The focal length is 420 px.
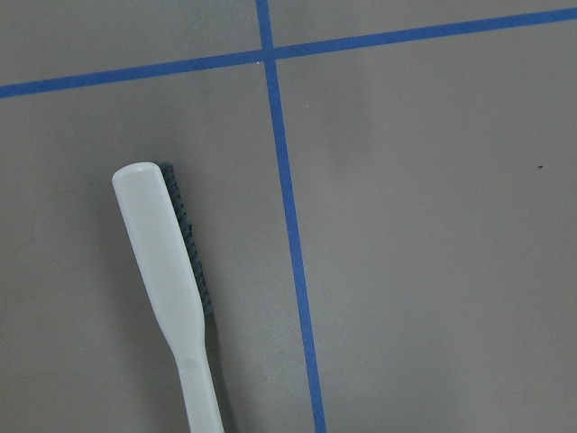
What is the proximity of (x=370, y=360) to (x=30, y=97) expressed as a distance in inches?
15.06

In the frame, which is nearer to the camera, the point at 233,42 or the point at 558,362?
the point at 233,42

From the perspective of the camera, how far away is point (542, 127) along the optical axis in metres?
0.374

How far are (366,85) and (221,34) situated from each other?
133 millimetres

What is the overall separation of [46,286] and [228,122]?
0.722 ft

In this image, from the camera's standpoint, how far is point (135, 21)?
0.355 m

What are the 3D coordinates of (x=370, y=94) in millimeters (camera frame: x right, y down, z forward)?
(72, -106, 367)

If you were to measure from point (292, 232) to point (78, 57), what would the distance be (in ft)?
0.781

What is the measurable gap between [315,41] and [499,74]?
0.543 feet

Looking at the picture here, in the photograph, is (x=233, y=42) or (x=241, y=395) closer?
(x=233, y=42)

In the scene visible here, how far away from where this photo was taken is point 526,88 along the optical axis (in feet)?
1.216

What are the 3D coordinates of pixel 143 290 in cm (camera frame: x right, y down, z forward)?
(-13.2, 6.9, 37.7)

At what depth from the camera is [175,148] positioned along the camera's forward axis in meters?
0.367

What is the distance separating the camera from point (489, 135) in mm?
373

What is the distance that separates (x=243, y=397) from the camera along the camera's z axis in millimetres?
389

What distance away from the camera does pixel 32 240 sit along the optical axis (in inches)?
14.57

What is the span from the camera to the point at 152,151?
366mm

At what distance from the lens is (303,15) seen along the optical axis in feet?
1.179

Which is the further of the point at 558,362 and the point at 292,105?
the point at 558,362

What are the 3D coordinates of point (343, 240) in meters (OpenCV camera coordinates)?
(0.048, 0.023, 0.378)
